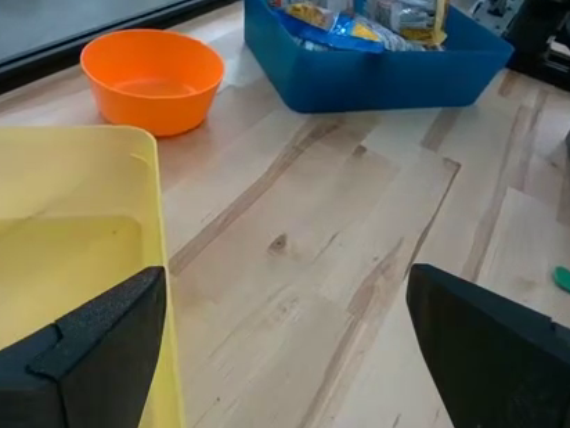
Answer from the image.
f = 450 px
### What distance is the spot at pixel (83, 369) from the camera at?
It's about 6.2 cm away.

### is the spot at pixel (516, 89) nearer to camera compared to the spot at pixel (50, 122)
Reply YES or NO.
NO

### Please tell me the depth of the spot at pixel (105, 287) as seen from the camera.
It's 25.9 cm away.

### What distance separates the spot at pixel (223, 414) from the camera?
Estimated at 22.4 cm.

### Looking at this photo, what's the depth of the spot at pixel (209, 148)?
I'd estimate 37.2 cm.

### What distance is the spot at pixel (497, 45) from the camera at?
I'd estimate 49.7 cm.

